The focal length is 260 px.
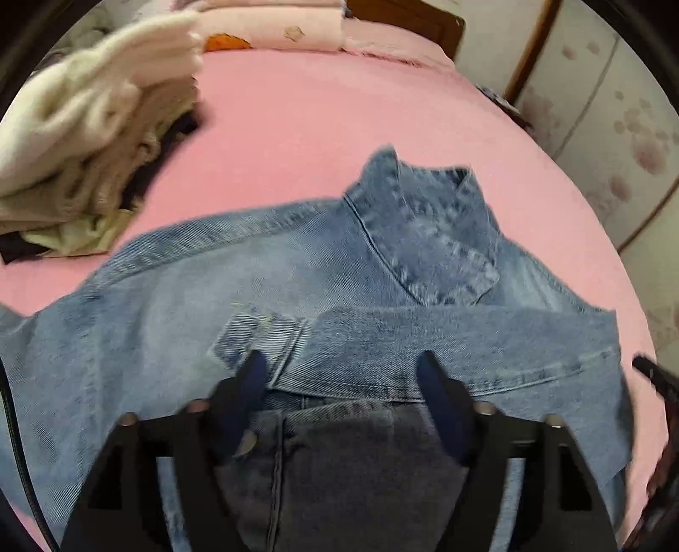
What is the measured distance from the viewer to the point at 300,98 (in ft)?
1.240

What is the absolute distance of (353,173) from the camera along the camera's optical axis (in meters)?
0.265

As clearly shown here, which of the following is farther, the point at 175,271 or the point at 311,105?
the point at 311,105

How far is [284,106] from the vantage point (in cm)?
34.9

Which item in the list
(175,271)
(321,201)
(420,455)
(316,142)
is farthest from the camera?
(316,142)

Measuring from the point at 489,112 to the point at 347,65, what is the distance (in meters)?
0.507

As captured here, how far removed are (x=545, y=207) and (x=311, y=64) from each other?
27.42 inches

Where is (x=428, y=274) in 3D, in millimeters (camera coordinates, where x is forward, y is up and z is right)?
(191, 1, 67)

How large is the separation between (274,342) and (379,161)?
17.4cm

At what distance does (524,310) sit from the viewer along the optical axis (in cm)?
19.3

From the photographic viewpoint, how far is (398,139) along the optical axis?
342mm

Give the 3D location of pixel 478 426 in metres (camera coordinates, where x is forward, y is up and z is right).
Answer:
(0.061, -0.044, 0.042)

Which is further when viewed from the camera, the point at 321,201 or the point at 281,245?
the point at 321,201

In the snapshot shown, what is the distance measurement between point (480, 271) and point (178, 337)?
0.740 feet

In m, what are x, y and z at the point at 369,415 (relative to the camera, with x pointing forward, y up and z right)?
(0.122, -0.072, 0.016)

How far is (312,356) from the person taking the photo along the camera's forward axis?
137mm

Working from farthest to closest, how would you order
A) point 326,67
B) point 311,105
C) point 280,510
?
1. point 326,67
2. point 311,105
3. point 280,510

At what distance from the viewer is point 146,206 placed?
0.196 m

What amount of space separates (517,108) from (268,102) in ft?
6.645

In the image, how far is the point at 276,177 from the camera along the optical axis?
0.791ft

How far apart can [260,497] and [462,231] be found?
0.246 metres

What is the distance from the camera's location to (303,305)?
16.1 centimetres

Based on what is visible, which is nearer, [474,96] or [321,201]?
[321,201]
